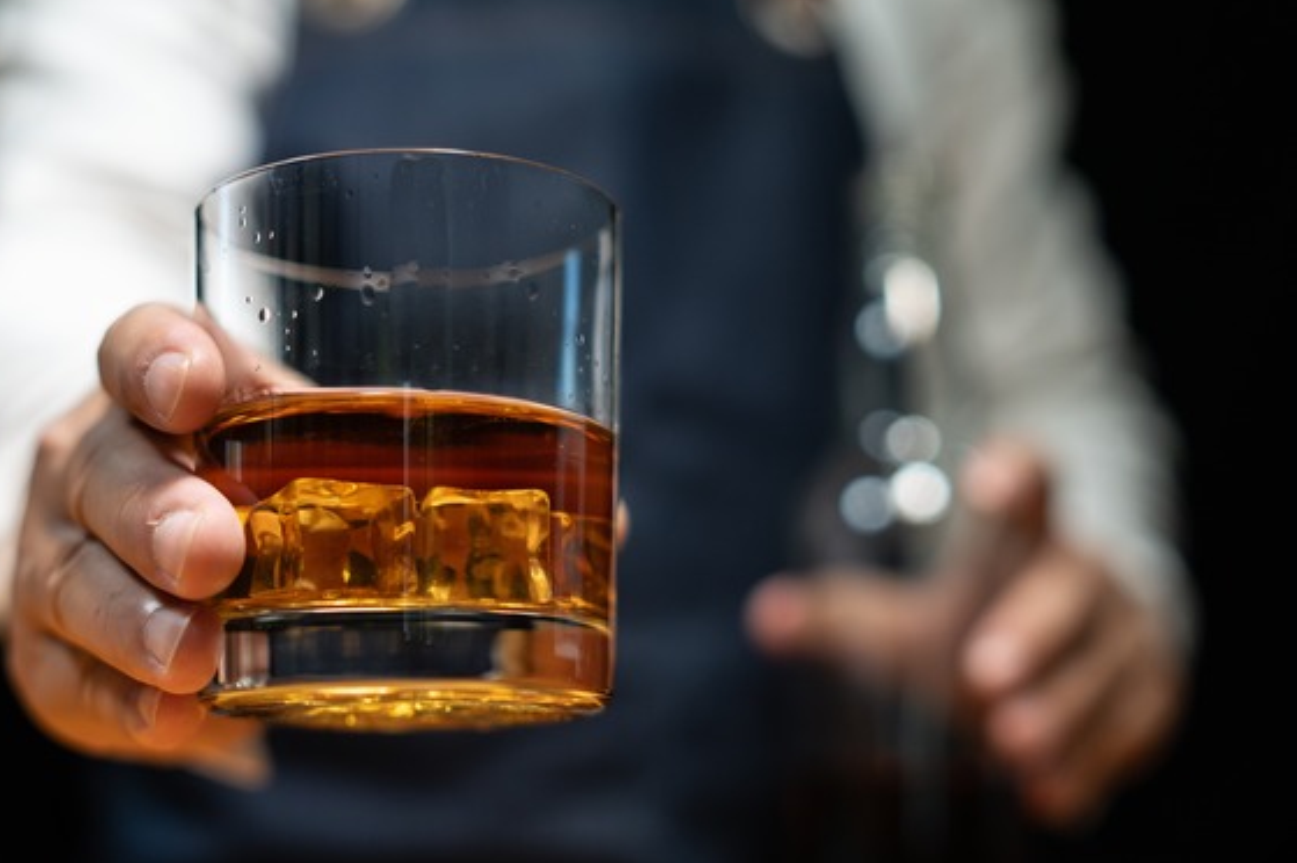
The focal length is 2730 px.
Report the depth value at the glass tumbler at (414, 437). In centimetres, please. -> 51.3
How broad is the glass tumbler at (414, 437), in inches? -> 3.1
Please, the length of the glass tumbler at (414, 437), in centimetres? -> 11.0
